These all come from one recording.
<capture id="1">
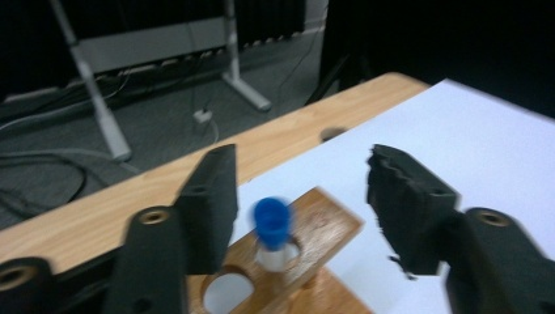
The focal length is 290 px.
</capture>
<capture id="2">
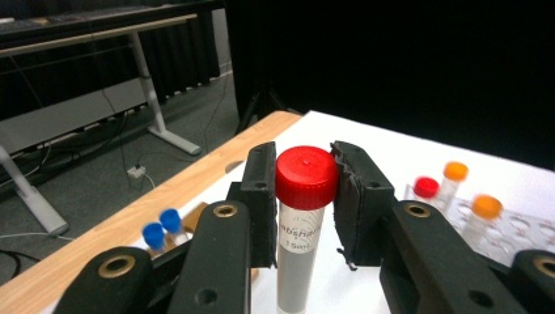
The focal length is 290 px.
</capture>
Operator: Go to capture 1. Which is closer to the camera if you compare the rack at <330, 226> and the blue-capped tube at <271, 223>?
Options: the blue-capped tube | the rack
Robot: the blue-capped tube
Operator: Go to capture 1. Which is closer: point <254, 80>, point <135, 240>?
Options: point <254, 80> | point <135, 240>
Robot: point <135, 240>
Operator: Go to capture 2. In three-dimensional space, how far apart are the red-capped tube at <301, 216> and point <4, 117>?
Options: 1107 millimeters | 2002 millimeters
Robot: 2002 millimeters
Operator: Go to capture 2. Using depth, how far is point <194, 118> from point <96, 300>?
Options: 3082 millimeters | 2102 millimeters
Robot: 2102 millimeters
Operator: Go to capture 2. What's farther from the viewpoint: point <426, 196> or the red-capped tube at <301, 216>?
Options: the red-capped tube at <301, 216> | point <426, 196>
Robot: point <426, 196>
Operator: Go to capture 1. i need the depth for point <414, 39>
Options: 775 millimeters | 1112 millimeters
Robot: 1112 millimeters
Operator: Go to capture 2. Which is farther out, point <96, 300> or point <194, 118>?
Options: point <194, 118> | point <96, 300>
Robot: point <194, 118>
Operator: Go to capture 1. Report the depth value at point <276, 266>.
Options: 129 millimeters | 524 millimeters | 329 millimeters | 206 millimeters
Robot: 129 millimeters
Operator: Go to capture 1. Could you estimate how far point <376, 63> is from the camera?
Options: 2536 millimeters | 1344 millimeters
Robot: 1344 millimeters
